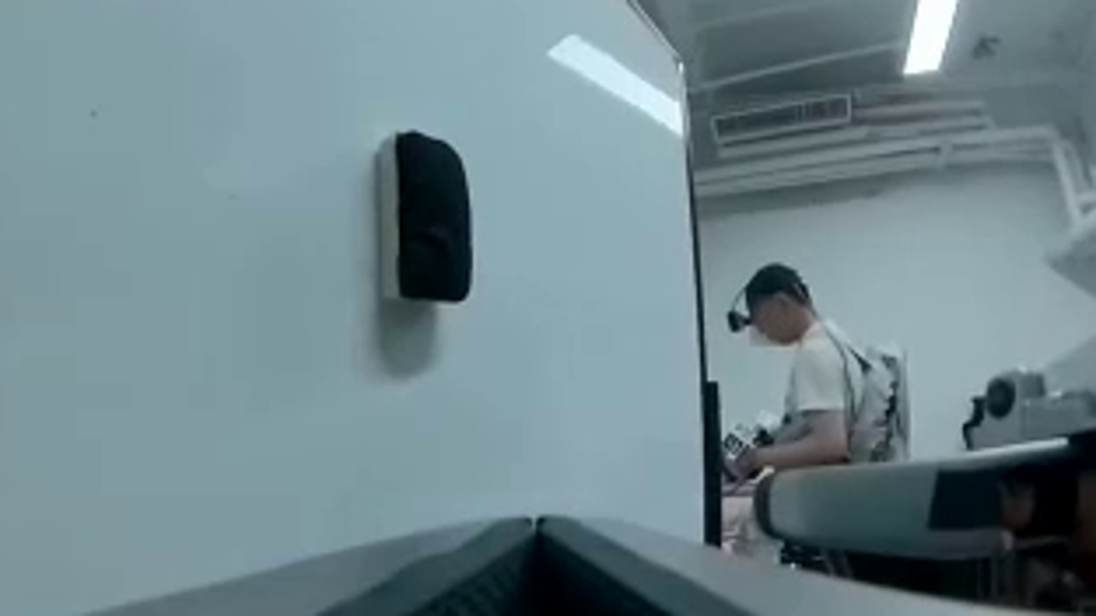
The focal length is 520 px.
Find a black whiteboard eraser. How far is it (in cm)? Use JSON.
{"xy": [421, 173], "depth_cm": 31.8}
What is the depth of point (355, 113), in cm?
32.6
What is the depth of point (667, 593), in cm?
7.4
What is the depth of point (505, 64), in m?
0.47
